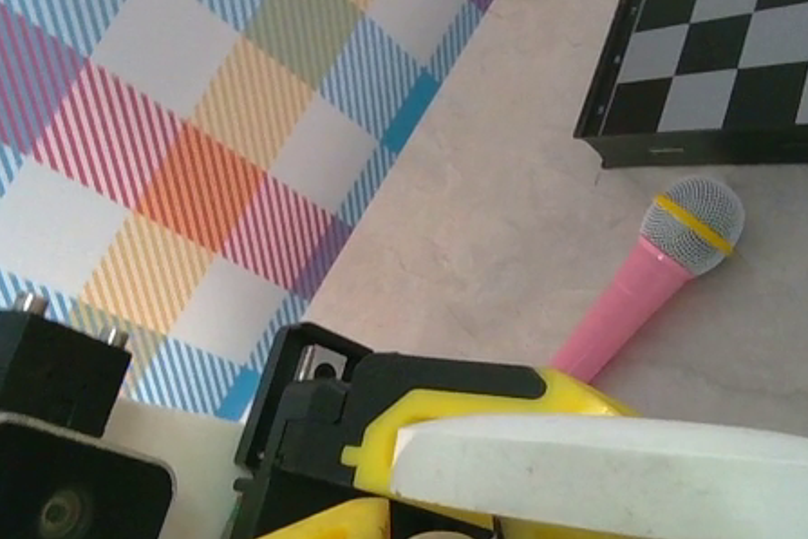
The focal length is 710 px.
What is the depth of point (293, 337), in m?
0.163
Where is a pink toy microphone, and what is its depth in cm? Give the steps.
Pixel: (691, 226)
Opposite edges: (562, 345), (730, 191)
Apparent size = √((730 − 562)² + (345 − 191)²) = 228 px
True size ≈ 12.8 cm
Distance from the camera = focal length × true size ÷ apparent size = 710 × 12.8 ÷ 228 = 39.9 cm
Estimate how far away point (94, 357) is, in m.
0.121
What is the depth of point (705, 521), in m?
0.061
